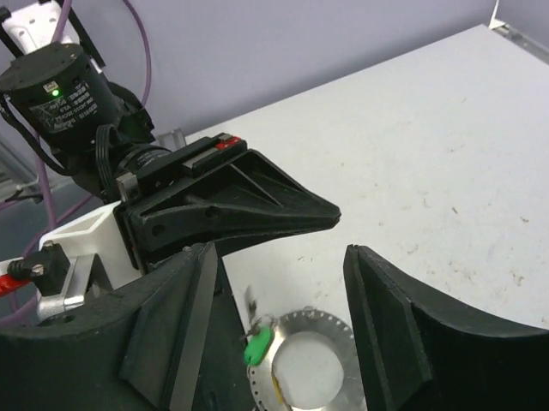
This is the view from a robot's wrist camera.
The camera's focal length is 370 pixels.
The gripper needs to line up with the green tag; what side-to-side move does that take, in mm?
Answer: Around 33 millimeters to the left.
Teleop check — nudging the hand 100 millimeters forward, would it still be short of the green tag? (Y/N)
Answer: N
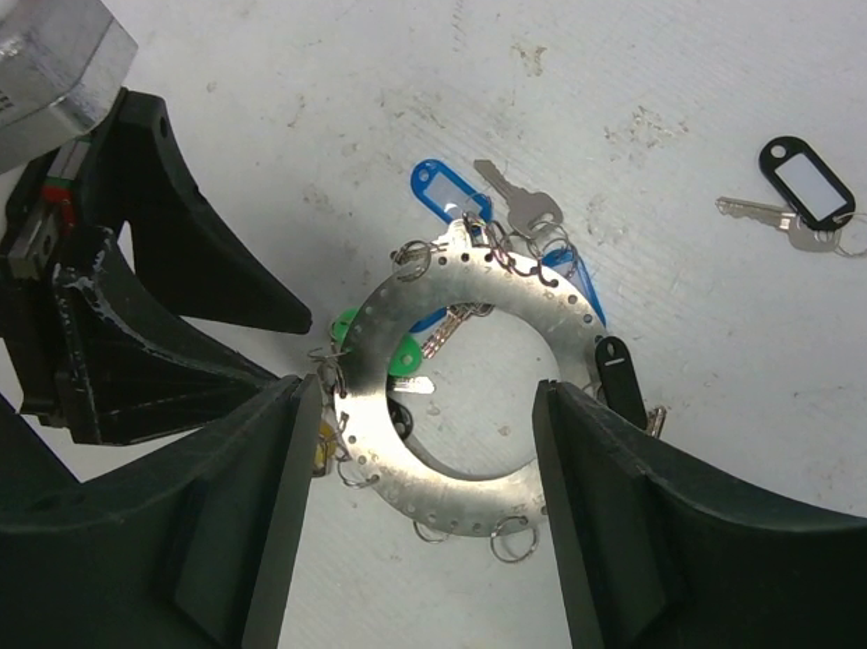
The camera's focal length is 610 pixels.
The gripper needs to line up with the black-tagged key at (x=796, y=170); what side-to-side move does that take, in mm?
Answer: Around 164 millimeters to the right.
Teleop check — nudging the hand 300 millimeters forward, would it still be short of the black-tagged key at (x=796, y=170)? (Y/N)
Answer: N
